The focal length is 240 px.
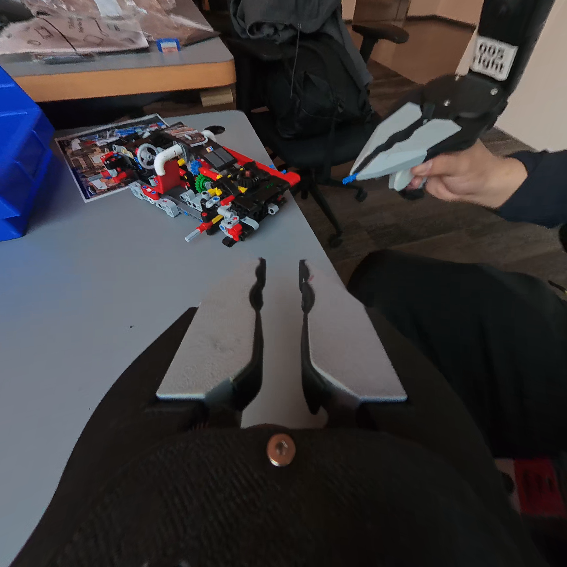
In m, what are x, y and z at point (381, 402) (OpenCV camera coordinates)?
(0.026, 0.031, 0.063)

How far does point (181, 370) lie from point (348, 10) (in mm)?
6568

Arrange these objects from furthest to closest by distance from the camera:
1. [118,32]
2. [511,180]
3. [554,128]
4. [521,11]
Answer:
[554,128], [118,32], [511,180], [521,11]

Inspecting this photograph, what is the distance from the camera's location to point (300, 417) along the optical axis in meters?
0.153

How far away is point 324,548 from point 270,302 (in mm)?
168

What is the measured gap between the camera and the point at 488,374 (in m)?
0.235

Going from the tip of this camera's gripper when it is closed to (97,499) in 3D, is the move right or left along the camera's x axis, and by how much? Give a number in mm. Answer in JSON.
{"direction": "left", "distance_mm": 33}

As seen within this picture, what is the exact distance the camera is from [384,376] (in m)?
0.069

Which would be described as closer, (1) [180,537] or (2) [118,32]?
(1) [180,537]

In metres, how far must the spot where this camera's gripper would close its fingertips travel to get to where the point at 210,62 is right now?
0.433

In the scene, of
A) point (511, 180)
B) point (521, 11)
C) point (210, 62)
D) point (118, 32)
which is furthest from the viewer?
point (118, 32)

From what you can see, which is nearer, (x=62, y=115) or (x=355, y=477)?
(x=355, y=477)

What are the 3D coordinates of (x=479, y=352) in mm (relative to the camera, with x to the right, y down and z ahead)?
(203, 71, 247)

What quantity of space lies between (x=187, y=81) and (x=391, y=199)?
130.1 centimetres

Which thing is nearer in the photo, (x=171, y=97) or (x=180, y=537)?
(x=180, y=537)

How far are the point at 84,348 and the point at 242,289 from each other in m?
0.158

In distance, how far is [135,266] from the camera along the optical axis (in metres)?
0.224

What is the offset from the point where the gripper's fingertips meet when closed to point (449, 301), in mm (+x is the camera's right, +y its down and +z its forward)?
(192, 36, 122)

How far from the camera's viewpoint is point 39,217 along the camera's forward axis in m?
0.263

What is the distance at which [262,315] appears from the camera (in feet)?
0.642

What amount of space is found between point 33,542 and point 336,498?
5.3cm

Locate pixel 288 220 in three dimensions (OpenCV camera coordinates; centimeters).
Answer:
(0.6, -7.0, 26.4)

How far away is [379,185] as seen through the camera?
1.490 m

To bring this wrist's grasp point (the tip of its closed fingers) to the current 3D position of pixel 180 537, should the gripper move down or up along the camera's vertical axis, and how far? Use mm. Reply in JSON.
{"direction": "down", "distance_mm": 57}

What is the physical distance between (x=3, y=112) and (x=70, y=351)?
0.356 m

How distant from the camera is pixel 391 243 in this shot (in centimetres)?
120.3

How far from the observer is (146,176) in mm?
287
